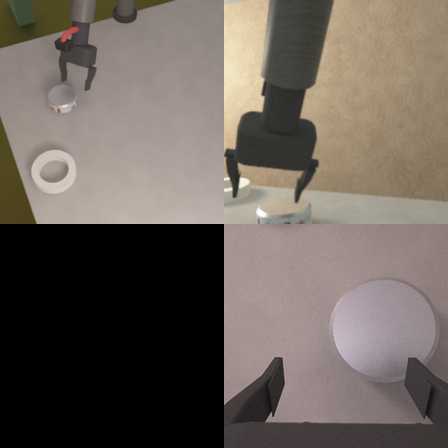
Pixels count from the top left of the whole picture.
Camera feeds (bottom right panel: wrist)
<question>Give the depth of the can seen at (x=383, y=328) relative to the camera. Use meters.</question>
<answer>0.163 meters</answer>
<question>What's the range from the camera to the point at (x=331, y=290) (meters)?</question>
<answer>0.210 meters</answer>
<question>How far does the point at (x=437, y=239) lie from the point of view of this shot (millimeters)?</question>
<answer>198 millimeters</answer>
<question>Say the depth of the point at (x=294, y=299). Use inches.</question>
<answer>8.5 inches</answer>
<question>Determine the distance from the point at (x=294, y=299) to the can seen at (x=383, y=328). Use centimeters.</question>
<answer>10.2 centimeters</answer>
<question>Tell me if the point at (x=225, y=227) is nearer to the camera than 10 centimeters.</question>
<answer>no</answer>
